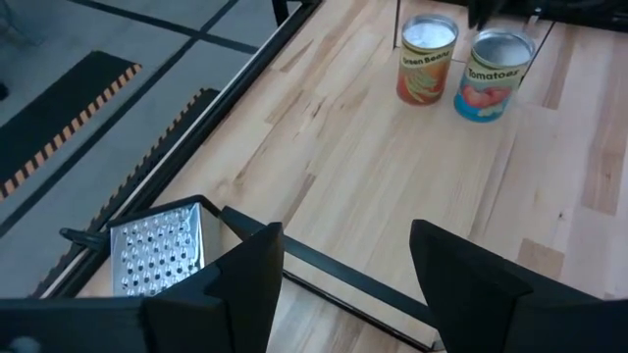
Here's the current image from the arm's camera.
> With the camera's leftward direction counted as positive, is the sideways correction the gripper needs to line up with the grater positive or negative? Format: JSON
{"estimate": "positive"}
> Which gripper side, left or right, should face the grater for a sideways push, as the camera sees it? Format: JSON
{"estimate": "left"}
